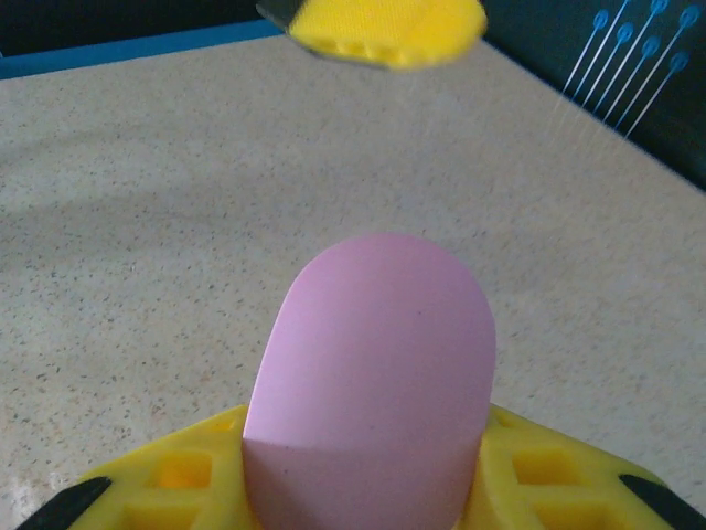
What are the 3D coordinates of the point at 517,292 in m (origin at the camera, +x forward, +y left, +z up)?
(0.363, -0.138, -0.019)

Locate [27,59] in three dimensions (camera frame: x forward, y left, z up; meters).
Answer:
(0.539, 0.413, 0.265)

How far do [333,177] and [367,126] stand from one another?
0.325 ft

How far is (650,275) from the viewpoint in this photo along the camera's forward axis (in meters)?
0.39

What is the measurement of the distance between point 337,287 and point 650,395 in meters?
0.34

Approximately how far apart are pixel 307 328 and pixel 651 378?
34.6 centimetres

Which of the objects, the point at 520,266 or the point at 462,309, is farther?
the point at 520,266

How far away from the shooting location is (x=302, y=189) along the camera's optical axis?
16.47 inches

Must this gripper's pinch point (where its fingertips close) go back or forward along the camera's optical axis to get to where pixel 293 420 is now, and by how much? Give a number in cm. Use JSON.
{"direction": "back", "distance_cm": 2.1}

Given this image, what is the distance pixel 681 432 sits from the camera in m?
0.30

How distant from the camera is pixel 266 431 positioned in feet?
0.24

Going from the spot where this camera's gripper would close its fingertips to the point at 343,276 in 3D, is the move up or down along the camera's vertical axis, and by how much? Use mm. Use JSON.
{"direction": "up", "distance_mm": 33}

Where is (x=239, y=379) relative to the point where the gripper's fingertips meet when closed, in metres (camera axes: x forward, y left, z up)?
(0.203, 0.080, -0.041)

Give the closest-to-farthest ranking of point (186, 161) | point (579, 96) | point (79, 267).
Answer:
point (79, 267) < point (186, 161) < point (579, 96)

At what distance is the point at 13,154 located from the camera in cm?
41.6

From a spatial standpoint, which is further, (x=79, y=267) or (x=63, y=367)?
(x=79, y=267)

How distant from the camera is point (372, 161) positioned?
45.4cm

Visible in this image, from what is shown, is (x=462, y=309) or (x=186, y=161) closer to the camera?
(x=462, y=309)

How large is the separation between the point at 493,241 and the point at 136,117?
0.40 metres

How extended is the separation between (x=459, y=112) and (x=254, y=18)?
366 mm

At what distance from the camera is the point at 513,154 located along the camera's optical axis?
1.587 feet

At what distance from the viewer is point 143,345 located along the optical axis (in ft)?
1.00

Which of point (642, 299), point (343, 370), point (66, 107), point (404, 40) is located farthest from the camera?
point (66, 107)

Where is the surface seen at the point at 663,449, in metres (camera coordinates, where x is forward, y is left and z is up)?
(0.290, -0.210, -0.122)

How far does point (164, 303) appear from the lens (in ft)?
1.07

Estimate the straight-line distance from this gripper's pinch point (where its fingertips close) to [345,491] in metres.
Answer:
0.02

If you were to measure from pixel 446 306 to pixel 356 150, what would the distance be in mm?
408
